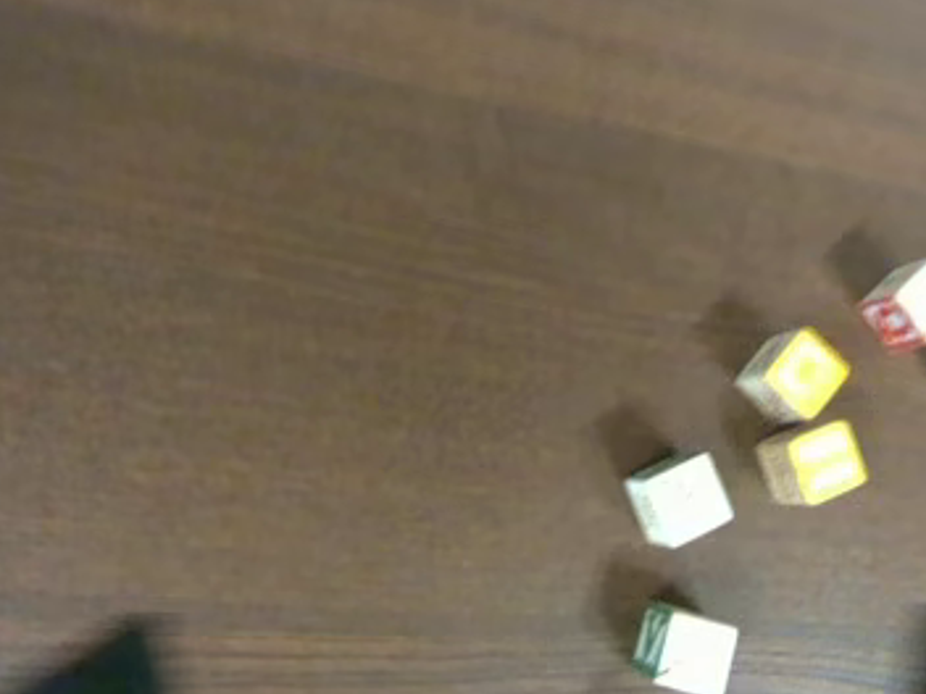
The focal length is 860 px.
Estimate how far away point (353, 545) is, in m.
0.351
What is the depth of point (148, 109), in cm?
35.5
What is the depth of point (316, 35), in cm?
37.7
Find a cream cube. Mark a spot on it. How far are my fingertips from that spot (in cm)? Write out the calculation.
Where the fingertips would meet: pixel (541, 657), depth ≈ 9.5 cm
Cream cube: pixel (685, 650), depth ≈ 34.9 cm
Ahead = object depth - fingertip depth = 34.9 - 9.5 = 25.4 cm
Right of the fingertips ≈ 5.6 cm
Down from the fingertips ≈ 8.7 cm
Straight-line distance = √(ahead² + right² + down²) = √(25.4² + 5.6² + 8.7²) = 27.4 cm
